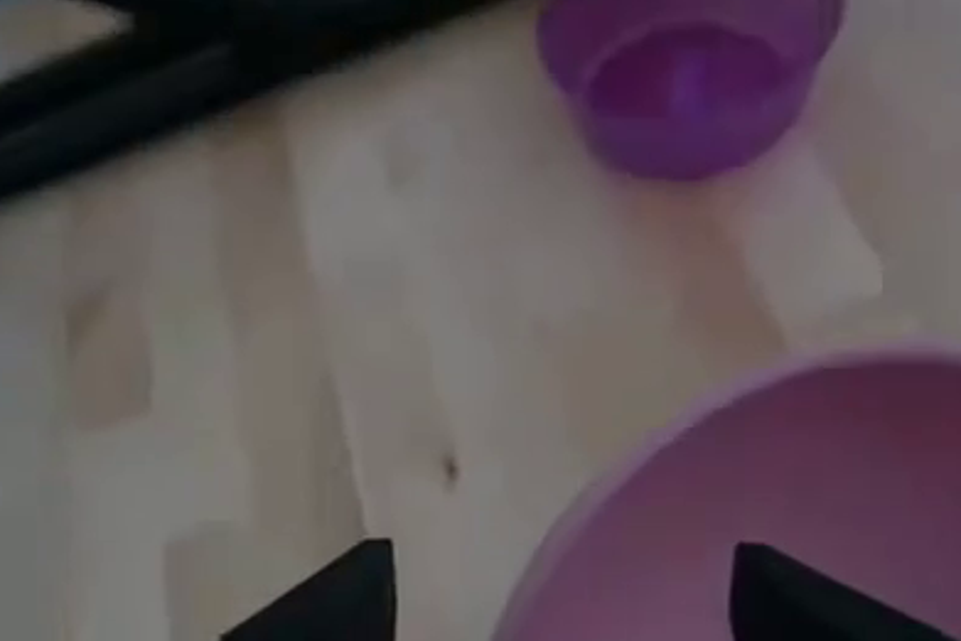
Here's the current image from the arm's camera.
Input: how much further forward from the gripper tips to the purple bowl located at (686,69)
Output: Approximately 29.7 centimetres.
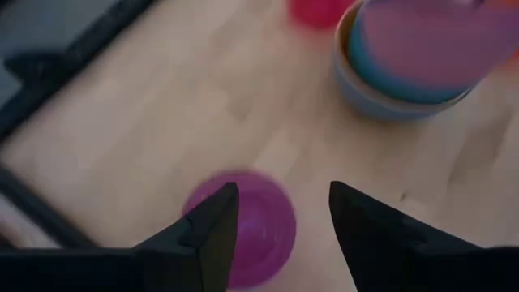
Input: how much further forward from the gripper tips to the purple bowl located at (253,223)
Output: Approximately 16.4 centimetres.
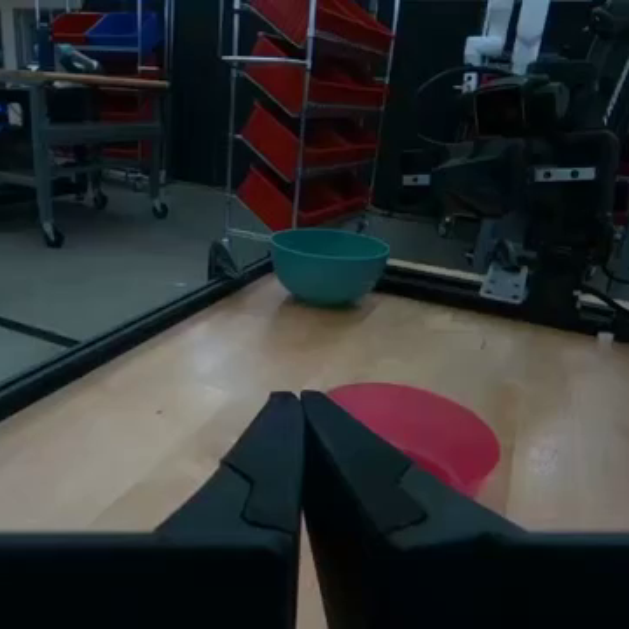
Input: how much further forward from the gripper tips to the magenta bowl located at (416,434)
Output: Approximately 25.8 centimetres.
